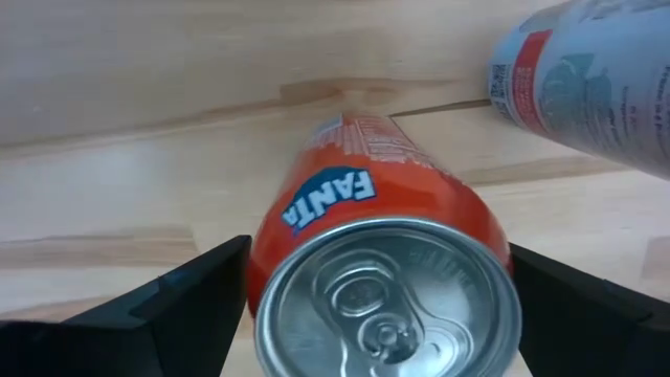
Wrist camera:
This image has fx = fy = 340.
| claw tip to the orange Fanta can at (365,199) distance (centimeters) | 4.4 |
